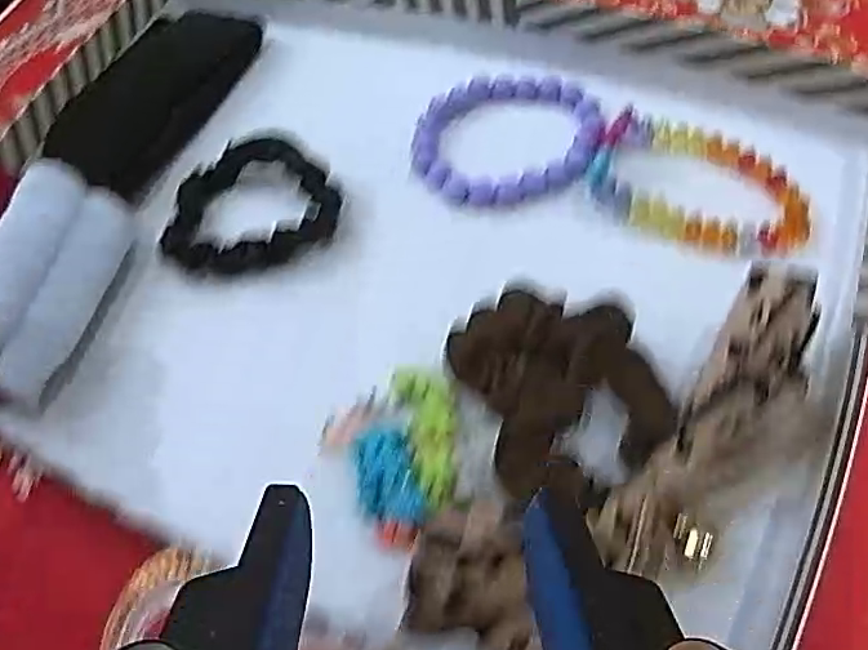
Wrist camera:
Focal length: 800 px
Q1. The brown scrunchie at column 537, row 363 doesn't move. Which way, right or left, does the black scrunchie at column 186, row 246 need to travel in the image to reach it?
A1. right

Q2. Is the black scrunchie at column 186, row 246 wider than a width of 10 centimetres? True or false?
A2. false

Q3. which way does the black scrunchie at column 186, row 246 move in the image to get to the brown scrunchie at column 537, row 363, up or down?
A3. down

